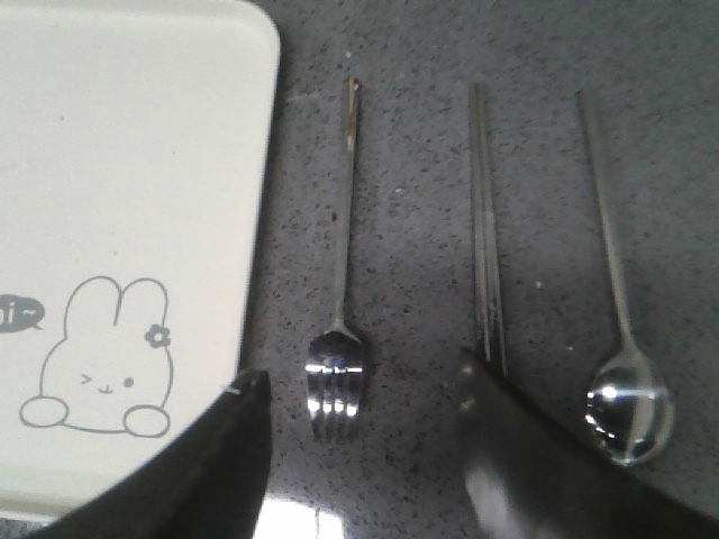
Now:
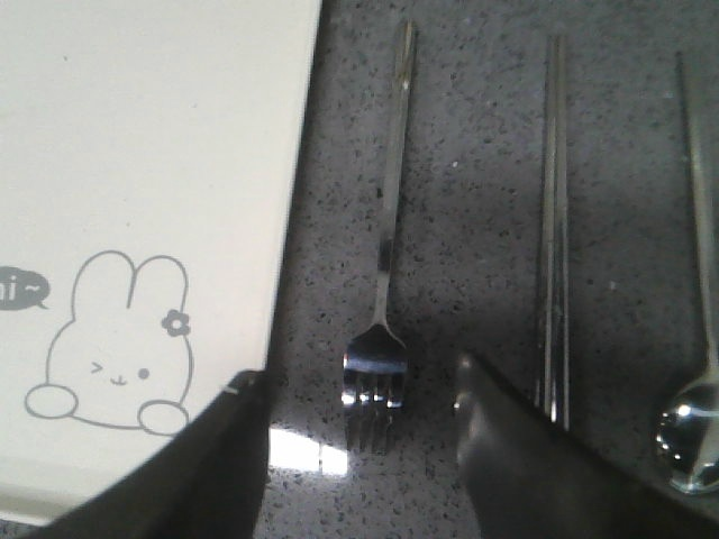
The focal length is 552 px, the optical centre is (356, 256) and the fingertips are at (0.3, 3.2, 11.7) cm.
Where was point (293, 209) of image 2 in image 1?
[260, 233]
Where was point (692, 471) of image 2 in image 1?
[627, 447]
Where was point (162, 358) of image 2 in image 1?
[145, 368]
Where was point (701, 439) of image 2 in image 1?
[631, 418]
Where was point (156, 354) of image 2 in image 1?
[140, 364]
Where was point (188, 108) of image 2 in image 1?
[168, 154]
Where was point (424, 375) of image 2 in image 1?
[380, 371]
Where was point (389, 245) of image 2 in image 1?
[344, 258]
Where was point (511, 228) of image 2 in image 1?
[449, 241]
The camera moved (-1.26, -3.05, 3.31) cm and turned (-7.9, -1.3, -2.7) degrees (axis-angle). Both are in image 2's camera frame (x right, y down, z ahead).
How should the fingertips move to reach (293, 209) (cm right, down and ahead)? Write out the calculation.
Match in image 1: (260, 233)
Lens distortion: small
With the camera's turn undone = (260, 233) rotated by (7.9, 1.3, 2.7) degrees = (274, 152)
Shift in y = 152 − 209 = -57 px
Pixels from centre = 152 − 256 = -104 px
Depth = (focal length × move down − pixels from centre × move ahead) ÷ shift = (552 × (-3.05) − (-104) × 3.31) ÷ (-57) = (-1683.6 − (-344.24)) ÷ (-57) = -1339.36 ÷ (-57) = 23.5 cm
Right of the camera = (x − centre x) × depth ÷ focal length = (293 − 356) × 23.5 ÷ 552 = -2.7 cm
Down from the camera = (y − centre y) × depth ÷ focal length = (209 − 256) × 23.5 ÷ 552 = -2.0 cm
From the fingertips = (right, down, depth) − fingertips = (-2.7, -2.0, 23.5) − (0.3, 3.2, 11.7) = (-3.0, -5.2, 11.8) cm
Is that point where the fingertips would close? no
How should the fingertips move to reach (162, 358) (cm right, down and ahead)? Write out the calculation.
Match in image 1: (145, 368)
Lens distortion: small
With the camera's turn undone = (145, 368) rotated by (7.9, 1.3, 2.7) degrees = (160, 280)
Shift in y = 280 − 358 = -78 px
Pixels from centre = 280 − 256 = 24 px
Depth = (focal length × move down − pixels from centre × move ahead) ÷ shift = (552 × (-3.05) − 24 × 3.31) ÷ (-78) = (-1683.6 − 79.44) ÷ (-78) = -1763.04 ÷ (-78) = 22.6 cm
Right of the camera = (x − centre x) × depth ÷ focal length = (162 − 356) × 22.6 ÷ 552 = -7.9 cm
Down from the camera = (y − centre y) × depth ÷ focal length = (358 − 256) × 22.6 ÷ 552 = 4.2 cm
From the fingertips = (right, down, depth) − fingertips = (-7.9, 4.2, 22.6) − (0.3, 3.2, 11.7) = (-8.2, 1.0, 10.9) cm
Is that point where the fingertips would close? no
